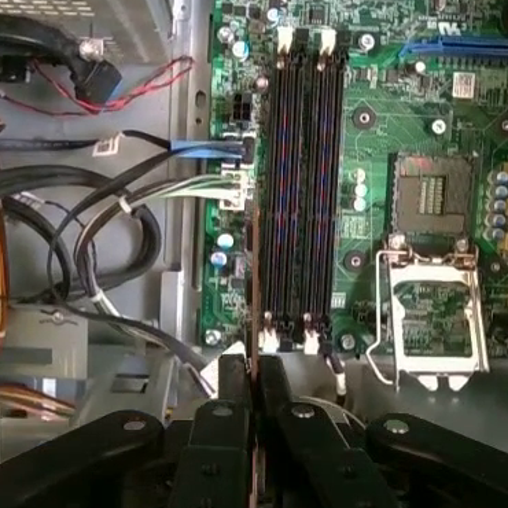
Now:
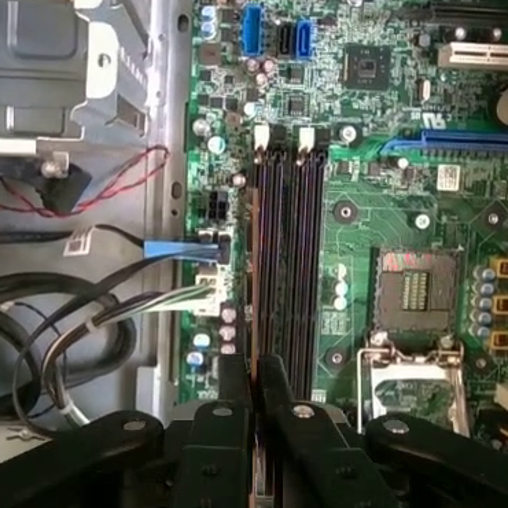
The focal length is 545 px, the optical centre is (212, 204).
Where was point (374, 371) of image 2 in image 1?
[392, 272]
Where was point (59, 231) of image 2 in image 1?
[87, 140]
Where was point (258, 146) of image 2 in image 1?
[281, 48]
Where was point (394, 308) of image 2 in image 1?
[411, 212]
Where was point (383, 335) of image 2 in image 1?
[401, 238]
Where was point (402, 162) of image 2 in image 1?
[420, 67]
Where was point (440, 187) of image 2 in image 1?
[455, 94]
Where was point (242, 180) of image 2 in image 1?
[265, 83]
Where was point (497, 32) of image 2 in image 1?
out of view
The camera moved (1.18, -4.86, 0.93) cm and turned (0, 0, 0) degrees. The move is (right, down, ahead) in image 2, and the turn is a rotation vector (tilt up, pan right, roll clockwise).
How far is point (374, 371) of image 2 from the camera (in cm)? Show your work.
In image 1: (392, 272)
Lens distortion: small
Without the rotation = (392, 272) rotated by (0, 0, 0) degrees = (392, 272)
Shift in y = 272 - 371 = -99 px
Pixels from centre = 272 - 204 = 68 px
Depth = (focal length * move down - pixels from centre * move ahead) / shift = (545 * (-4.86) - 68 * 0.93) / (-99) = (-2648.7 - 63.24) / (-99) = -2711.94 / (-99) = 27.4 cm
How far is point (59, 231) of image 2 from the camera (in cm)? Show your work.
In image 1: (87, 140)
Lens distortion: small
Without the rotation = (87, 140) rotated by (0, 0, 0) degrees = (87, 140)
Shift in y = 140 - 231 = -91 px
Pixels from centre = 140 - 204 = -64 px
Depth = (focal length * move down - pixels from centre * move ahead) / shift = (545 * (-4.86) - (-64) * 0.93) / (-91) = (-2648.7 - (-59.52)) / (-91) = -2589.18 / (-91) = 28.5 cm
